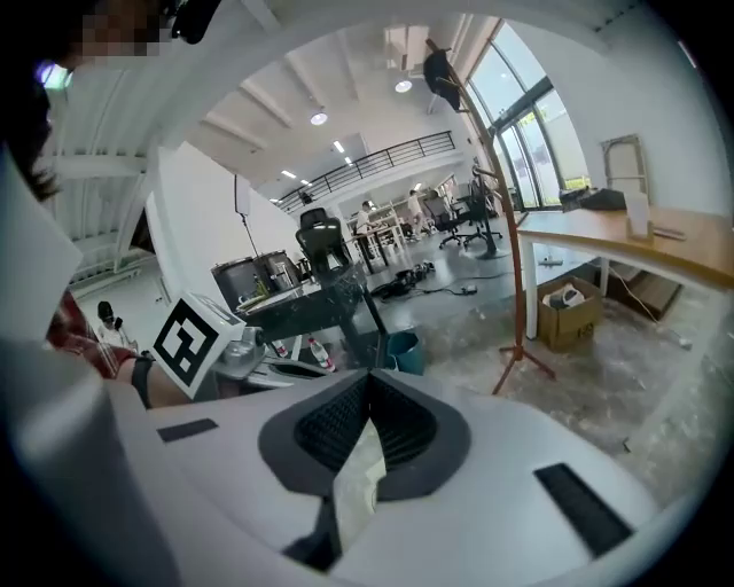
Q1. In terms of depth, which comes first from the camera: the spot at x=443, y=359 or the spot at x=312, y=295?
[1] the spot at x=312, y=295
[2] the spot at x=443, y=359
A1. 1

Q2. The spot at x=272, y=148 — depth?
[1] 454 centimeters
[2] 977 centimeters
A2. 1

Q3. Report the depth value at the spot at x=435, y=255.
[1] 293 centimeters
[2] 523 centimeters
A3. 1

Q4. What's the camera's distance to the spot at x=458, y=243?
[1] 311 centimeters
[2] 495 centimeters
A4. 1

Q5. From where this photo was taken, how far away is the spot at x=449, y=299?
[1] 68 centimeters
[2] 531 centimeters
[3] 267 centimeters
[4] 135 centimeters
A5. 4

Q6. Tell me the distance between the camera and the spot at x=450, y=250.
[1] 289 centimeters
[2] 96 centimeters
[3] 167 centimeters
[4] 56 centimeters
A6. 1

